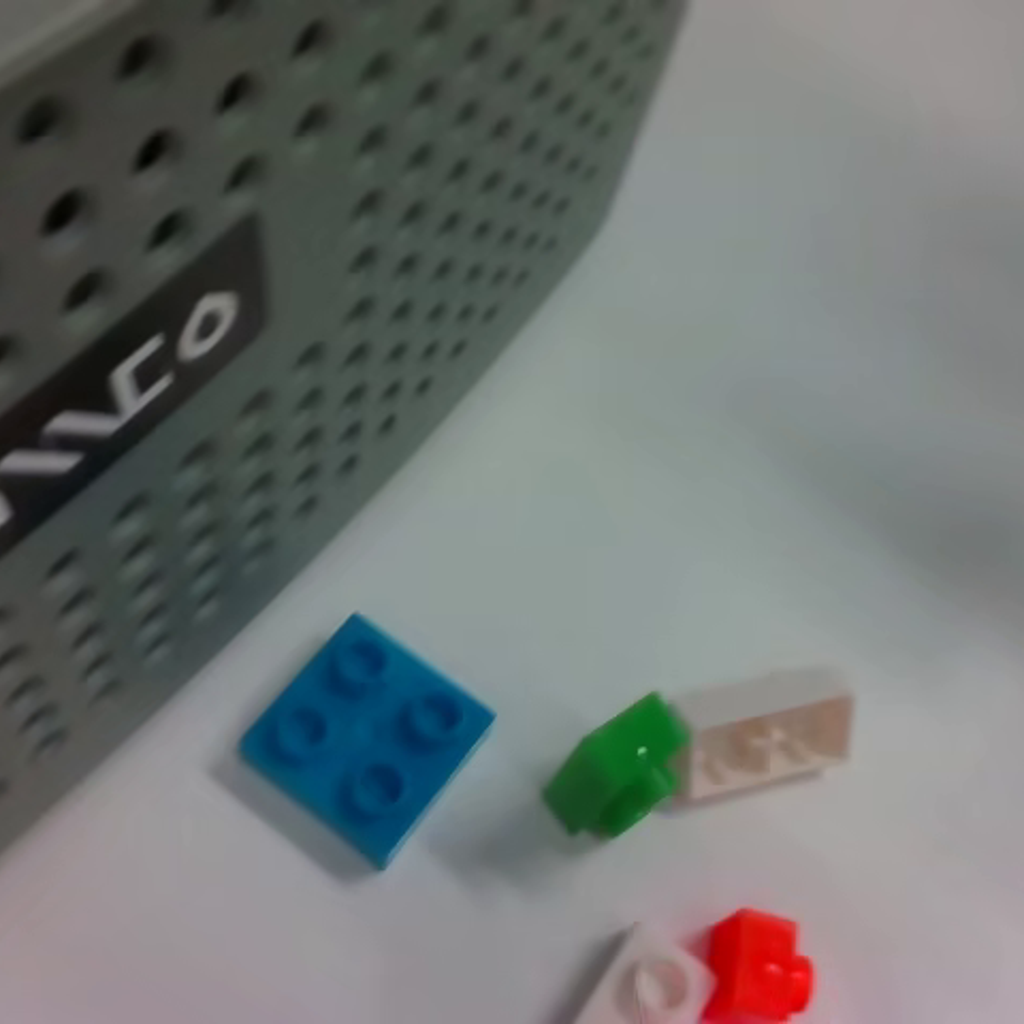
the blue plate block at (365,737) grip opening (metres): 0.031
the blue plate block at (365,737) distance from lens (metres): 0.217
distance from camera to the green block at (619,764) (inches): 7.9
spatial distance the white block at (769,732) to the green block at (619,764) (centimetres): 4.0
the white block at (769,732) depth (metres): 0.227
